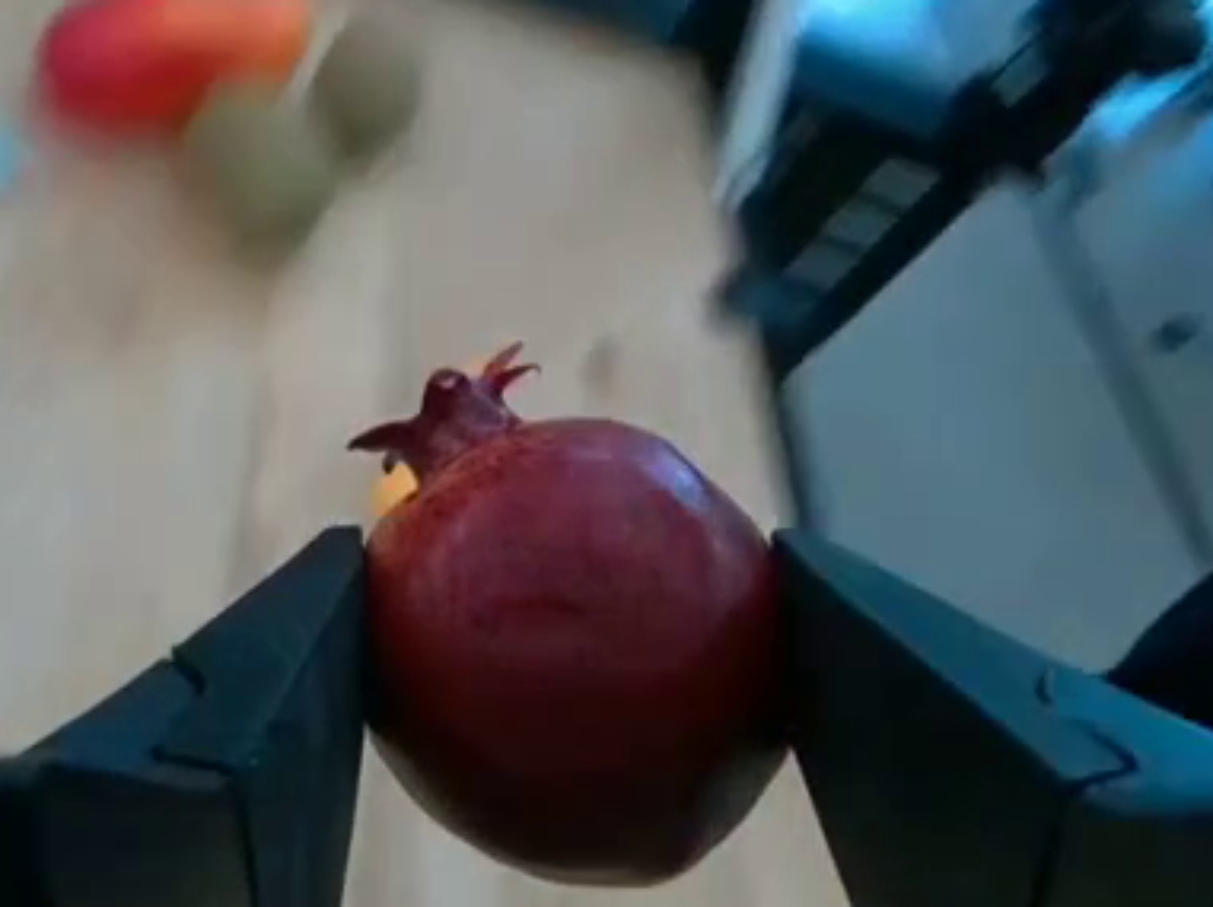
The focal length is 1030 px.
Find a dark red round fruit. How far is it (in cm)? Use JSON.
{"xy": [574, 596], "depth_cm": 9.0}
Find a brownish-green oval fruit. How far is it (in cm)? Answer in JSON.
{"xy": [367, 74], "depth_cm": 45.8}
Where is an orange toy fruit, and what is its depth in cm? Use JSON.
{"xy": [170, 30], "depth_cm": 41.0}
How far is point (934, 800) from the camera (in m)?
0.073
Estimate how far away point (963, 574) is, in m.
1.751
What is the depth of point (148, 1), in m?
0.410
